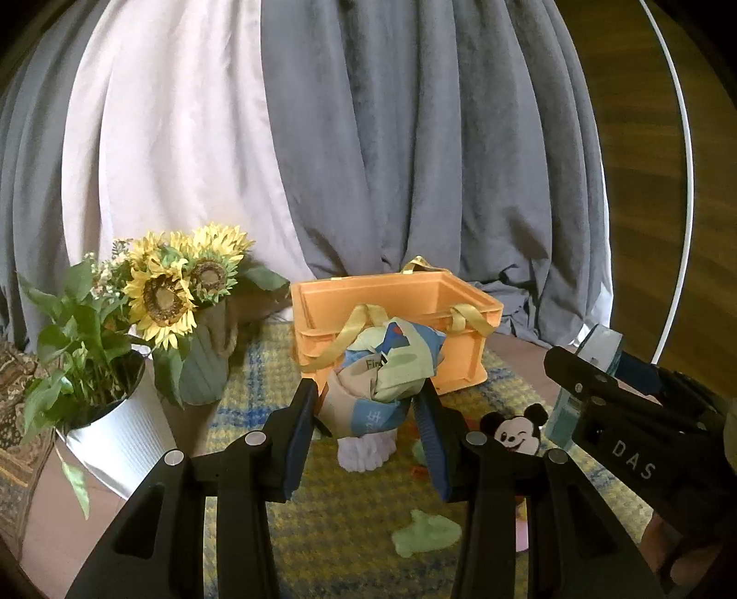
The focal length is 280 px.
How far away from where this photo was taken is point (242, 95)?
0.362m

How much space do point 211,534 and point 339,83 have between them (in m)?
0.618

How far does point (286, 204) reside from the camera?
1.695ft

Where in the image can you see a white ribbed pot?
(120, 438)

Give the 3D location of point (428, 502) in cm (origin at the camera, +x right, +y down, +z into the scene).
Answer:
(6.7, 19.9, 24.7)

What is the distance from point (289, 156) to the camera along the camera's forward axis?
1.436ft

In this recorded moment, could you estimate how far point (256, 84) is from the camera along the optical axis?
1.210ft

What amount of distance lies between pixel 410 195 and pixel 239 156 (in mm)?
318

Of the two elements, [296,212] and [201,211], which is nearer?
[201,211]

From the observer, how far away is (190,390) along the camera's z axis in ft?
1.177

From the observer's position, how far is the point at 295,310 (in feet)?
1.171

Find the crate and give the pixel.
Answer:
[396, 317]

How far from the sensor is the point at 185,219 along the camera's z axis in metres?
0.411

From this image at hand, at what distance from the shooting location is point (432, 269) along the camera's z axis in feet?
1.706

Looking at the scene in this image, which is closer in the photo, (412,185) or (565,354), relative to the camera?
(565,354)

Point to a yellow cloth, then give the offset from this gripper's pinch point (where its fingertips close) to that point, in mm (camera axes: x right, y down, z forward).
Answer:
(258, 396), offset (-165, 94, 274)

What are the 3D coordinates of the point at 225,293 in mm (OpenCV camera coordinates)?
(-155, -22, 287)

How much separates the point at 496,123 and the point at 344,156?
306 millimetres

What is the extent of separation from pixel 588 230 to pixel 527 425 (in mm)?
401

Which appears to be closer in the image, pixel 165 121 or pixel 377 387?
pixel 377 387
